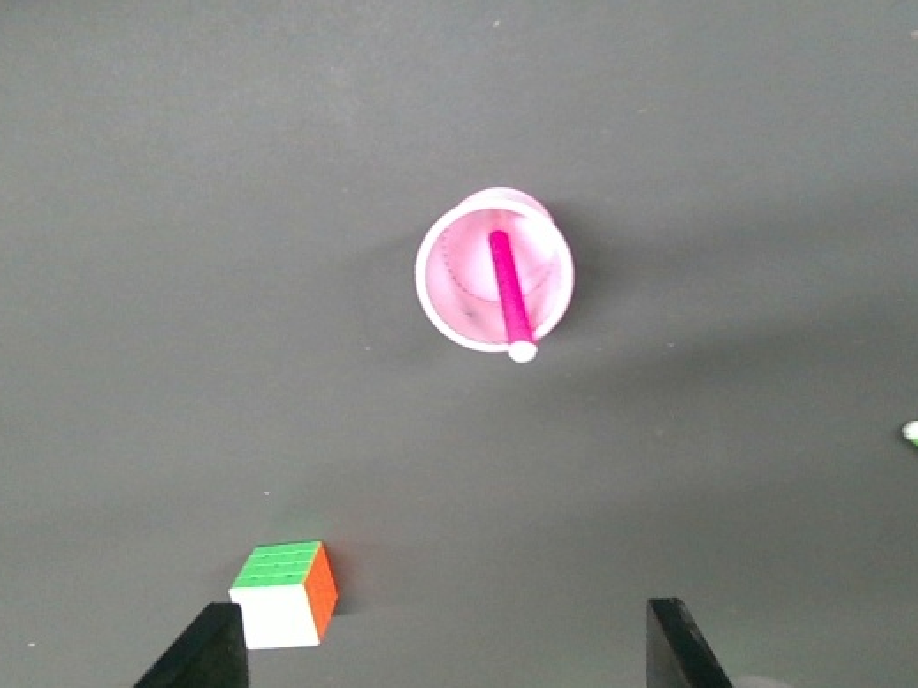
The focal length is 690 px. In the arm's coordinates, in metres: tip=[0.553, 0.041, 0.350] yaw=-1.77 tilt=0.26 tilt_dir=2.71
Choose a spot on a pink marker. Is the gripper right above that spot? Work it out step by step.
Pink marker: at (519, 335)
Spot straight below the gripper: (501, 339)
Error right in the picture ≈ 0.012 m
Error up in the picture ≈ 0.008 m
Picture right, in the arm's axes = (cos(yaw), sin(yaw)) = (cos(-1.77), sin(-1.77)) = (-0.198, -0.980)
Picture up, in the arm's axes = (-sin(yaw), cos(yaw)) = (0.980, -0.198)
Move = error right × picture right + error up × picture up = 0.012 × (-0.198, -0.980) + 0.008 × (0.980, -0.198) = (0.005, -0.013) m
New position = tip + move = (0.553, 0.041) + (0.005, -0.013) = (0.558, 0.028) m
Length of the move = √(0.005² + (-0.013)²) = 0.014 m
Lined up (within 0.02 m)? 0.014 < 0.02, so yes
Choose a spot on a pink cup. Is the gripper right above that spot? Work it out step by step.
Pink cup: at (457, 280)
Spot straight below the gripper: (501, 339)
Error right in the picture ≈ -0.035 m
Error up in the picture ≈ 0.021 m
Picture right, in the arm's axes = (cos(yaw), sin(yaw)) = (cos(-1.77), sin(-1.77)) = (-0.198, -0.980)
Picture up, in the arm's axes = (-sin(yaw), cos(yaw)) = (0.980, -0.198)
Move = error right × picture right + error up × picture up = -0.035 × (-0.198, -0.980) + 0.021 × (0.980, -0.198) = (0.028, 0.030) m
New position = tip + move = (0.553, 0.041) + (0.028, 0.030) = (0.581, 0.071) m
Length of the move = √(0.028² + 0.030²) = 0.041 m
Lined up (within 0.02 m)? 0.041 ≥ 0.02, so no
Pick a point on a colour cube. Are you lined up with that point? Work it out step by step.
Colour cube: at (283, 589)
Spot straight below the gripper: (501, 339)
Error right in the picture ≈ -0.176 m
Error up in the picture ≈ -0.212 m
Picture right, in the arm's axes = (cos(yaw), sin(yaw)) = (cos(-1.77), sin(-1.77)) = (-0.198, -0.980)
Picture up, in the arm's axes = (-sin(yaw), cos(yaw)) = (0.980, -0.198)
Move = error right × picture right + error up × picture up = -0.176 × (-0.198, -0.980) + (-0.212) × (0.980, -0.198) = (-0.173, 0.214) m
New position = tip + move = (0.553, 0.041) + (-0.173, 0.214) = (0.380, 0.255) m
Length of the move = √((-0.173)² + 0.214²) = 0.275 m
Lined up (within 0.02 m)? 0.275 ≥ 0.02, so no
